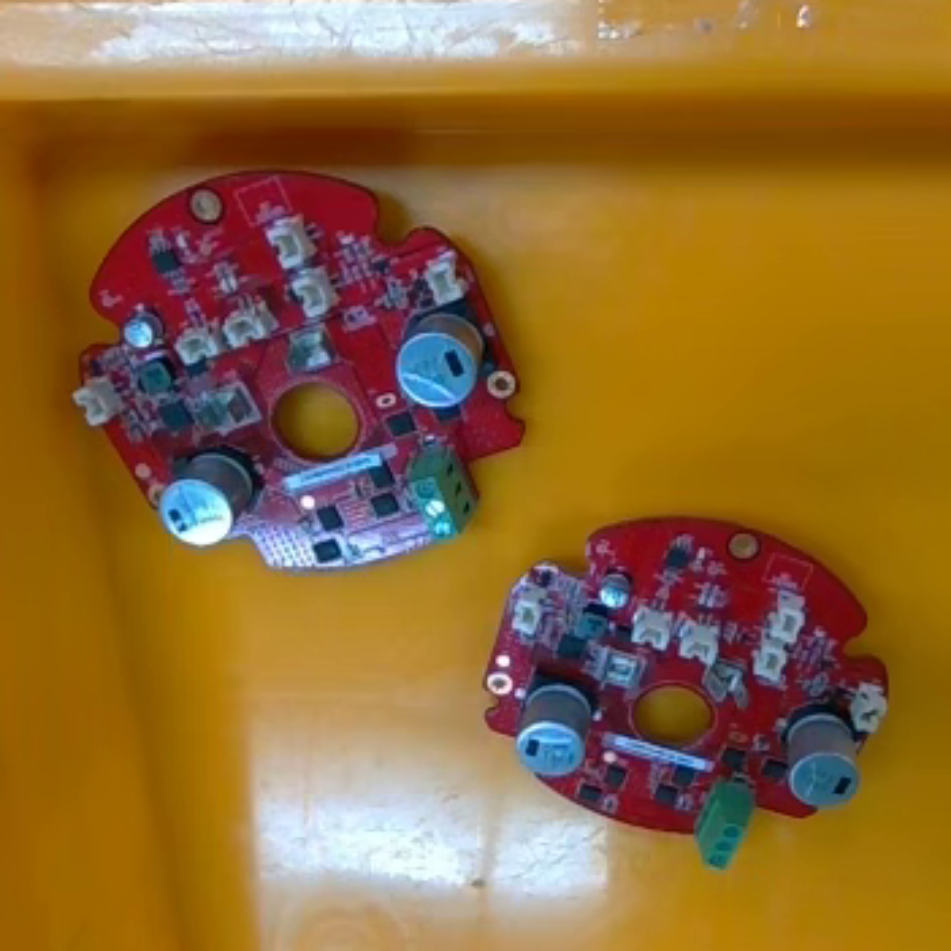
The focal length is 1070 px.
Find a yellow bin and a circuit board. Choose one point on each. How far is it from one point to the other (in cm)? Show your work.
Yellow bin: pixel (936, 144), depth: about 21.9 cm
Circuit board: pixel (215, 307), depth: about 22.2 cm
Difference in the image plane: about 15.3 cm
Depth difference = 22.2 - 21.9 = 0.3 cm
Straight-line distance = sqrt(difference in the image plane^2 + depth difference^2) = sqrt(15.3^2 + 0.3^2) = 15.3 cm
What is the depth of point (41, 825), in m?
0.23
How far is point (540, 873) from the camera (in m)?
0.28
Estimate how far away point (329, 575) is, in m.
0.26
